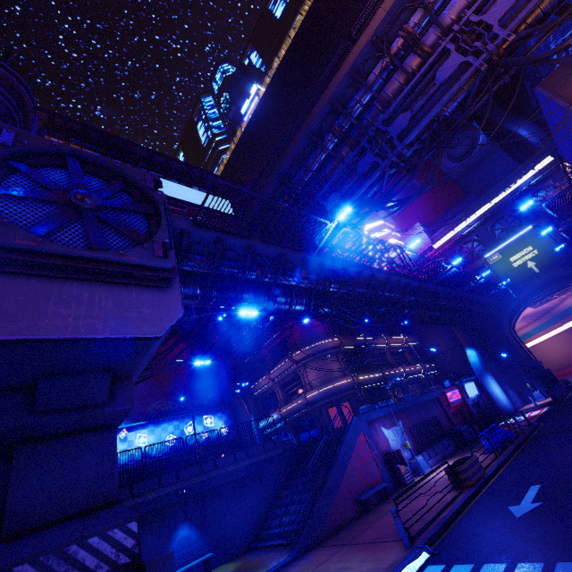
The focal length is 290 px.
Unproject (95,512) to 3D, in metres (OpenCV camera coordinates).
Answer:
(-4.62, 5.48, 6.92)

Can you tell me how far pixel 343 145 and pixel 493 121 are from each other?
56338 millimetres

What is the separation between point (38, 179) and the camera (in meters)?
7.30

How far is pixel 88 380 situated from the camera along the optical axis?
7.83 m

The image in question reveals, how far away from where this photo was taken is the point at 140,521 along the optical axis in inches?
598

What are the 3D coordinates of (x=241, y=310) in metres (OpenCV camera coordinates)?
(-1.64, 0.91, 10.57)

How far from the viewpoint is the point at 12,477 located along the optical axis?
6.50 meters

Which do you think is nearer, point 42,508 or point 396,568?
point 42,508

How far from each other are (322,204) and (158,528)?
20.4 meters

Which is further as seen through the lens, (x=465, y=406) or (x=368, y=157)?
(x=465, y=406)

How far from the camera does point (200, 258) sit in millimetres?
12141

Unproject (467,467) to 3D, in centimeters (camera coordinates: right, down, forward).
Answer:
(858, 858, 1348)

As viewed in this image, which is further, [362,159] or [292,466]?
[292,466]

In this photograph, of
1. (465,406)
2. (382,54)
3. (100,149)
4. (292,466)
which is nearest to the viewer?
(382,54)

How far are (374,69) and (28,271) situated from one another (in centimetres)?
1682

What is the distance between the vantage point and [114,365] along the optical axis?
7.99m

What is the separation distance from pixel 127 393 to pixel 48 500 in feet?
8.93

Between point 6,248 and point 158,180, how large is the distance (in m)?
4.98

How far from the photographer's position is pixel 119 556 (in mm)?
6562

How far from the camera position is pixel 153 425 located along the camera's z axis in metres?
23.8

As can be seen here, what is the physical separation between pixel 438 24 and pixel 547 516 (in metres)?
19.1

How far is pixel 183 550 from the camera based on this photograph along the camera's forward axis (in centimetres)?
1549

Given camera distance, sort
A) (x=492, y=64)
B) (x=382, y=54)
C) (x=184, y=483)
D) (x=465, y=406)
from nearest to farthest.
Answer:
1. (x=492, y=64)
2. (x=382, y=54)
3. (x=184, y=483)
4. (x=465, y=406)
